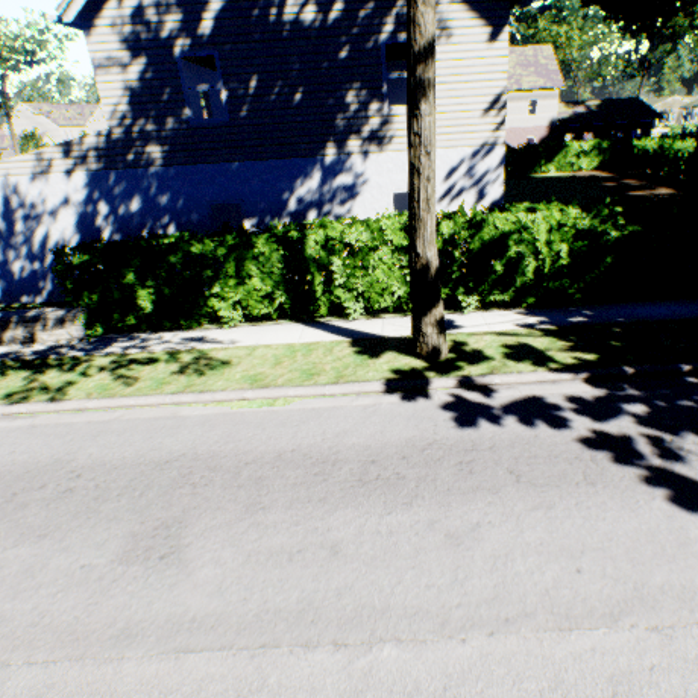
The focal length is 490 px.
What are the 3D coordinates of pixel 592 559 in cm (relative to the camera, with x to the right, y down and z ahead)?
(244, 209, 468)

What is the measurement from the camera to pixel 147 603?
4.91 m

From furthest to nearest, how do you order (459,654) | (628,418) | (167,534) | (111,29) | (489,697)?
(111,29) > (628,418) > (167,534) > (459,654) > (489,697)

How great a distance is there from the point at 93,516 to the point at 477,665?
4684 mm

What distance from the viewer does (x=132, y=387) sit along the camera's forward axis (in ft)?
29.6

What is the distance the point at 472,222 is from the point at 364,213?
3833 mm

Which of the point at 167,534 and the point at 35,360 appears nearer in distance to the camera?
the point at 167,534

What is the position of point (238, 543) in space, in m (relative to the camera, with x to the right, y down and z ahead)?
(-1.17, 2.12, 5.46)

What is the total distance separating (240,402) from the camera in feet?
27.4

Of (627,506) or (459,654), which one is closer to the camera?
(459,654)

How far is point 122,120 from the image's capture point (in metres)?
12.8

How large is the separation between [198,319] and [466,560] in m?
8.46

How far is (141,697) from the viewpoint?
4.09 meters

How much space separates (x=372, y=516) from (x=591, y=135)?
60.6 metres

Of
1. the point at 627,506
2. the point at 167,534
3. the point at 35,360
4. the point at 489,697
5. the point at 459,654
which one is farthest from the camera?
the point at 35,360

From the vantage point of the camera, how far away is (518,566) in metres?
4.72

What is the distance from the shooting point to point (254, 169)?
13091mm

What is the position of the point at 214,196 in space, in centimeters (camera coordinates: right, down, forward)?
(-358, -415, 1346)

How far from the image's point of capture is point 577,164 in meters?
37.6

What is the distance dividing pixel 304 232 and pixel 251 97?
437 cm

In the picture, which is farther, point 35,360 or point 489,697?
point 35,360

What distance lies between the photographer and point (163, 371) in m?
9.56

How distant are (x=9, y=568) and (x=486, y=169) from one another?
12441mm
